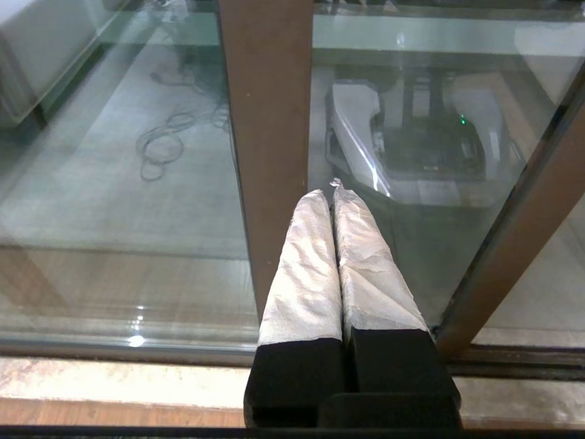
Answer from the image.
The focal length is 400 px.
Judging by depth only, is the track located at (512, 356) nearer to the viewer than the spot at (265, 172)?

No

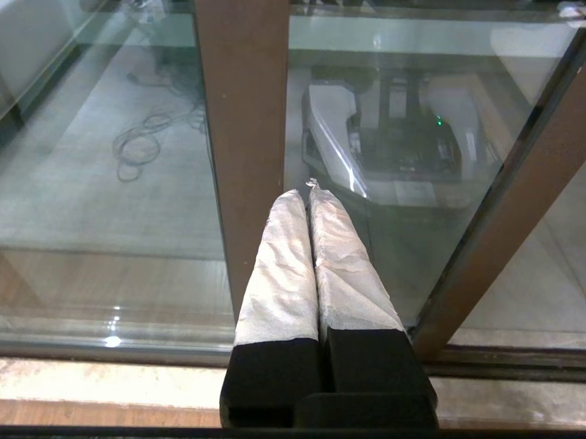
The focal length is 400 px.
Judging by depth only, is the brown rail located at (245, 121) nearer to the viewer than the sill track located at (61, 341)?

Yes

